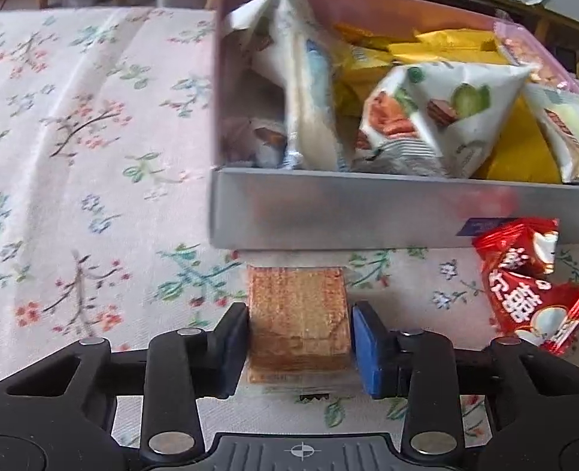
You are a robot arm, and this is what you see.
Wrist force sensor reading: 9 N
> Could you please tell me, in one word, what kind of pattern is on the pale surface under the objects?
Floral
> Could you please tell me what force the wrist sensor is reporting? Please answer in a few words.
9 N
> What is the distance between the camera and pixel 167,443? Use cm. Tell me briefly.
Pixel 167,443 sits about 6.3 centimeters away.
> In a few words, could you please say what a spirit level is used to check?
Whether a surface is level
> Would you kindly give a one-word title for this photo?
Grasping
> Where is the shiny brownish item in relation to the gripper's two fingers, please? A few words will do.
Between the two fingers
